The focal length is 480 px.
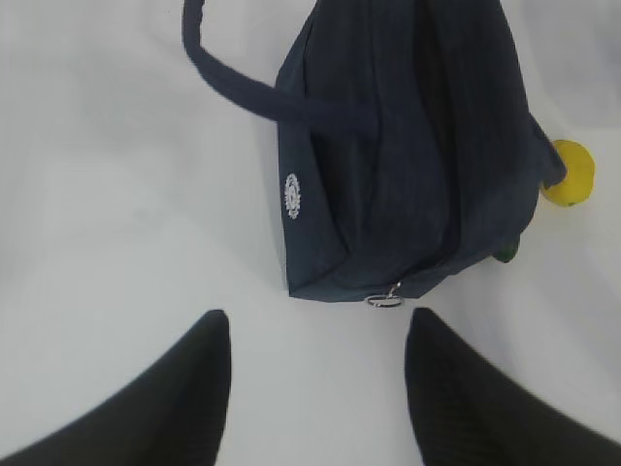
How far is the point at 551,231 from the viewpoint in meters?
0.49

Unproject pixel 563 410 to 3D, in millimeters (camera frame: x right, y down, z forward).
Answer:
(233, 178, 444)

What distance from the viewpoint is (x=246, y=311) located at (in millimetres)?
396

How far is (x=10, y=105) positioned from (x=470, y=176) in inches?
14.37

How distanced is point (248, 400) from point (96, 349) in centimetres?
12.2

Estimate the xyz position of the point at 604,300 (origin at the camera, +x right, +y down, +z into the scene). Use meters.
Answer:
(0.295, 0.084, 0.485)

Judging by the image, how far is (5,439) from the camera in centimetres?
33.3

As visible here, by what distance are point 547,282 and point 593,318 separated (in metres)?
0.06

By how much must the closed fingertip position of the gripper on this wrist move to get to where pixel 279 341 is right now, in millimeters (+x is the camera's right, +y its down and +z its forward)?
(-28, 68, 277)

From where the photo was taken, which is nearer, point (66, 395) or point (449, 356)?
point (449, 356)

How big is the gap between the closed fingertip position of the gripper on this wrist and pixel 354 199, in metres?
0.16

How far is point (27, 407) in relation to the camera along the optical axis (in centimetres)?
34.2

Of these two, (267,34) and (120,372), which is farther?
(267,34)

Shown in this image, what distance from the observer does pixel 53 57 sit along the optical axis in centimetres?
41.4

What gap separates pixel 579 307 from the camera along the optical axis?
1.562 ft

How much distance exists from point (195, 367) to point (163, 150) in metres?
0.35

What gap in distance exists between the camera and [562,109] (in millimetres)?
535

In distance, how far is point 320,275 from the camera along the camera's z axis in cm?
32.9

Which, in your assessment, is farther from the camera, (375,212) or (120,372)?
(120,372)

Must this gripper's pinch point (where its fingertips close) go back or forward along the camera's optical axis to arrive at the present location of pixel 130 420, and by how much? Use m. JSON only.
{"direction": "back", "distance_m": 0.048}

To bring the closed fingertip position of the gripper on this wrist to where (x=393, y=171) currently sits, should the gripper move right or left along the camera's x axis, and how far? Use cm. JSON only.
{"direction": "right", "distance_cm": 4.3}

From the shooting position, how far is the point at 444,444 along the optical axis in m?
0.09

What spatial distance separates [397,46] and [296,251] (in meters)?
0.17

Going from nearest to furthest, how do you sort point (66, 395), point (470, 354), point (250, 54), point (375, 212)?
point (470, 354), point (375, 212), point (66, 395), point (250, 54)

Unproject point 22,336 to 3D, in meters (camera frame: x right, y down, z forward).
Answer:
(-0.211, 0.087, 0.352)

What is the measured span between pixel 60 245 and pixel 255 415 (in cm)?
20.2

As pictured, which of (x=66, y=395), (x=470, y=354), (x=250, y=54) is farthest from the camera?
(x=250, y=54)
